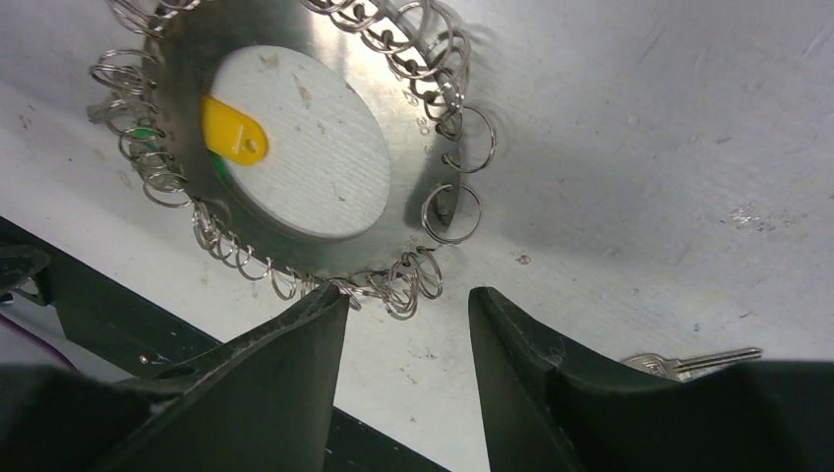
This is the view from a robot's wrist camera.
Splitting the image down the middle, would the left piece hold less or more of the small silver key near (676,369) than the right piece?
=> less
Seen from behind a backlit sign showing this photo, does the small silver key near (676,369) appear to the right or left of the yellow tag near (233,132)?
=> left
Which side of centre, left or right, is the only one the yellow tag near (233,132) is present in?
=> left
